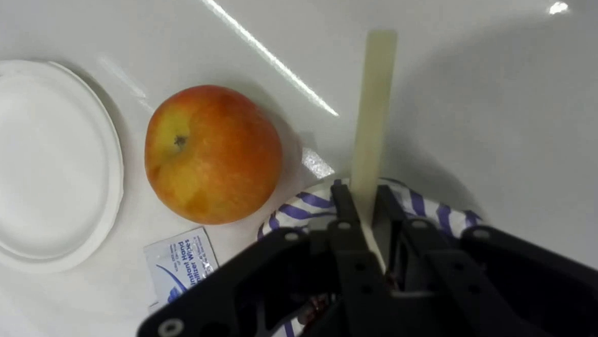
With the spoon at <371, 134> set to zero depth, the point at <159, 25> sits at 86 millimetres.
Straight-line distance, the spoon at <371, 134> to the point at <37, 130>: 244 millimetres.
The distance separating the point at <100, 270> and the point at <159, 25> is roughly 178 millimetres.
